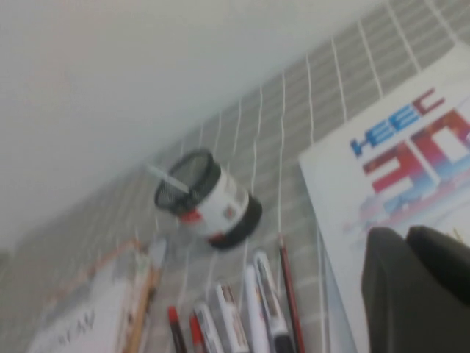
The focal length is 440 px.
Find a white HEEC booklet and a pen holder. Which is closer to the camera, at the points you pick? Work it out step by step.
White HEEC booklet: at (396, 177), depth ~ 39.4 cm
Pen holder: at (207, 197), depth ~ 49.3 cm
Comparison: 39.4 < 49.3
Answer: white HEEC booklet
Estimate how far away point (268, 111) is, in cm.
68.6
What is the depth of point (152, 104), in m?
0.842
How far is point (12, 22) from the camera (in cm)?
77.1
